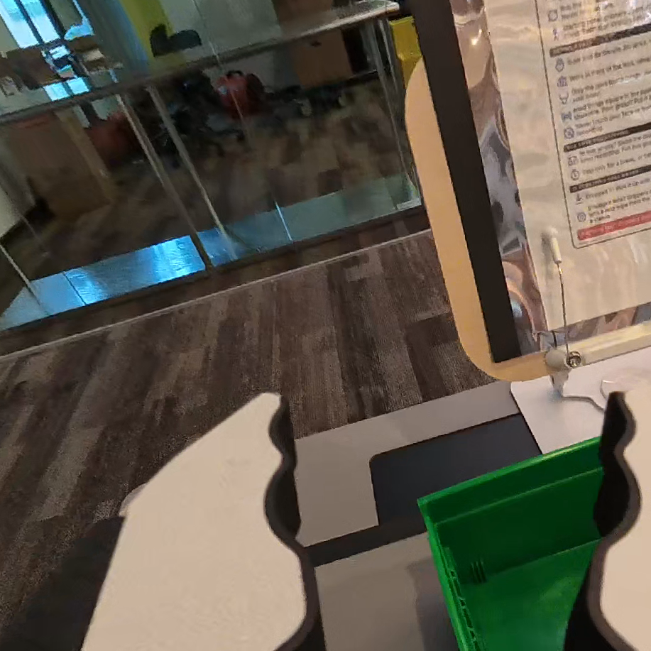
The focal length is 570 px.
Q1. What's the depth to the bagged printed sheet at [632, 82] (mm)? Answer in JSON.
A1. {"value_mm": 381}

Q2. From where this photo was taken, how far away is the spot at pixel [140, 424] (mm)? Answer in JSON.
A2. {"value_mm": 2238}

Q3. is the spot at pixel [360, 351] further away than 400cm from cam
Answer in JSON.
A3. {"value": false}

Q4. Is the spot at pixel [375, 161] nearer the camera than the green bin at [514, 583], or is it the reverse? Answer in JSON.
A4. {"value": "green bin at [514, 583]"}

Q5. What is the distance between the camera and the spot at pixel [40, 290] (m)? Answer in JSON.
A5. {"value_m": 3.752}

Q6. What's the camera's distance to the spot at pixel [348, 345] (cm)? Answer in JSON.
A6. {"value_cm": 223.7}

